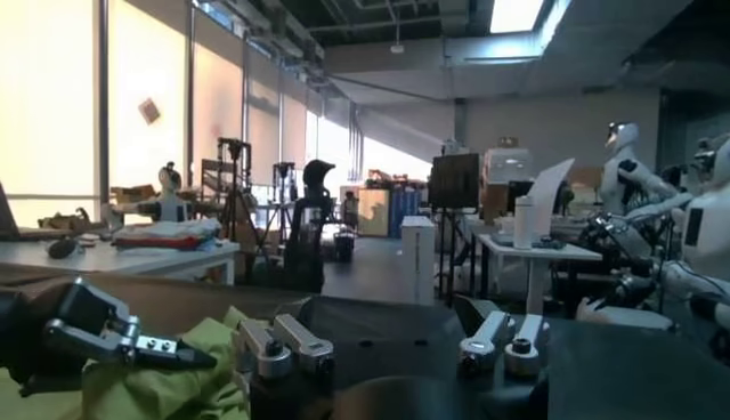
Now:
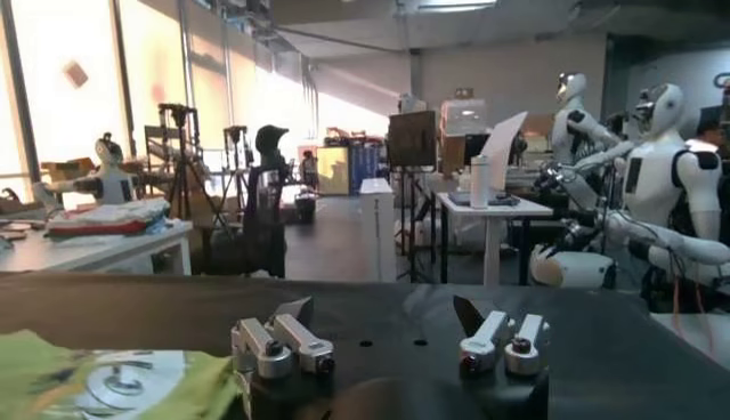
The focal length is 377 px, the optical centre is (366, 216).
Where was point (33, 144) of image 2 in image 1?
[107, 170]
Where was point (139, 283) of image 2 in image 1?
[191, 288]
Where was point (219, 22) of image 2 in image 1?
[277, 69]
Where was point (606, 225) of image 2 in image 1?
[663, 276]
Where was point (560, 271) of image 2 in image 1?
[610, 327]
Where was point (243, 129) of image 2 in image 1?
[291, 165]
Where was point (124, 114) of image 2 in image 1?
[186, 148]
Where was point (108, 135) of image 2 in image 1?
[171, 164]
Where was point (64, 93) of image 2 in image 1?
[138, 127]
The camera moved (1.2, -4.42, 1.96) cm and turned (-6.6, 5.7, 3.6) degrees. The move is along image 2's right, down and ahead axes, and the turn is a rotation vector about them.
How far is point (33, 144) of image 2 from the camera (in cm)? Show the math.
Match in image 1: (107, 170)
Lens distortion: small
Corrected for the turn = (107, 170) rotated by (6.6, -5.7, -3.6) degrees = (37, 139)
Parallax in y = 139 - 144 = -5 px, too small to triangulate
Depth by eye ~ 355.8 cm
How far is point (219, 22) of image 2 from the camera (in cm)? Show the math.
Match in image 1: (277, 69)
Lens distortion: small
Corrected for the turn = (277, 69) rotated by (6.6, -5.7, -3.6) degrees = (219, 18)
Parallax in y = 18 - 22 = -4 px, too small to triangulate
Depth by eye ~ 614.7 cm
